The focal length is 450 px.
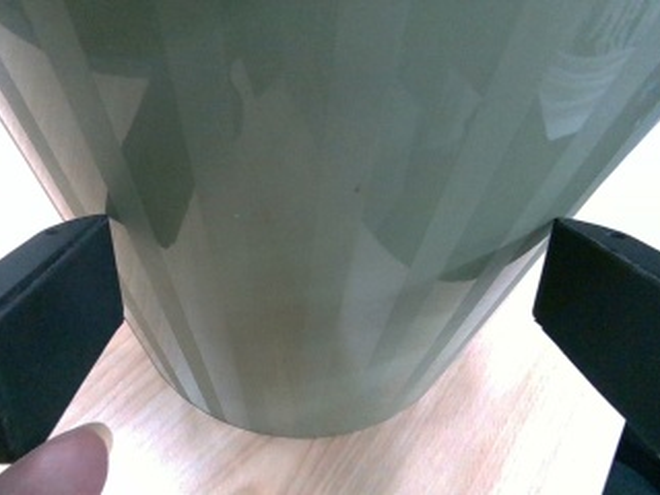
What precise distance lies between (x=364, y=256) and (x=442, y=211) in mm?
19

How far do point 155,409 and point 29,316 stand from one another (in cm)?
13.2

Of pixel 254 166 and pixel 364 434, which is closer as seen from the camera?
pixel 254 166

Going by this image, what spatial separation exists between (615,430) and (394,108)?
19.6cm

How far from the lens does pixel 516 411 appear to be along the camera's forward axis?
0.194 metres

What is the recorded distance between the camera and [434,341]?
139 mm

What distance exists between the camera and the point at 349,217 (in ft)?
0.288

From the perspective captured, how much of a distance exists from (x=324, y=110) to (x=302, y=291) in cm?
5.4

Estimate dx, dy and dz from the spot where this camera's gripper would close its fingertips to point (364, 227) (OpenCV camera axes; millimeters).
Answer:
(9, 1, -17)

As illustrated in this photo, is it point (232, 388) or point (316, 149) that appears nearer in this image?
point (316, 149)

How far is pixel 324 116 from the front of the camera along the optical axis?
0.198 ft

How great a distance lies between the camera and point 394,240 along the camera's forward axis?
0.311 ft

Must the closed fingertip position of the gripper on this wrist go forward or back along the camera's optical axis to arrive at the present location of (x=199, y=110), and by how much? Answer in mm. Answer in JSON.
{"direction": "back", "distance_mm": 36}

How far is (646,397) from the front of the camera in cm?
7.4

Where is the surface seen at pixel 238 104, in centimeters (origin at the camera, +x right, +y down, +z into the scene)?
(-1.3, -2.1, 6.5)

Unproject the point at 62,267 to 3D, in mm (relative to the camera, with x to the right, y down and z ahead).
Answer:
(-44, 3, 72)

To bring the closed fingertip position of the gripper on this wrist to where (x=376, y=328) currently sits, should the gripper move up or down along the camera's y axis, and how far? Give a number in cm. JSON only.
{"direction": "down", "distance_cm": 2.6}

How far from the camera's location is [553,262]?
0.093 meters

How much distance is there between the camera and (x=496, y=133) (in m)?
0.079

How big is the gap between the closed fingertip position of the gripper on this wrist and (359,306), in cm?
2.2

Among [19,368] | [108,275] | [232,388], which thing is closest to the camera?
[19,368]

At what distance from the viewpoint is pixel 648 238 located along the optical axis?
10.67 inches

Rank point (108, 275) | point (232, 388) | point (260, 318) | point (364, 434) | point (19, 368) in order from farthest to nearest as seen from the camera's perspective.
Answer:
point (364, 434)
point (232, 388)
point (260, 318)
point (108, 275)
point (19, 368)

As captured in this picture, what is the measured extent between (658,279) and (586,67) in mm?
35

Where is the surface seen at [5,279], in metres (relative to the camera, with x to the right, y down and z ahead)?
(-0.048, 0.005, 0.064)

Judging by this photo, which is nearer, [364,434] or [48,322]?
[48,322]

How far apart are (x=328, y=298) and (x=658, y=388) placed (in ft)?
0.207
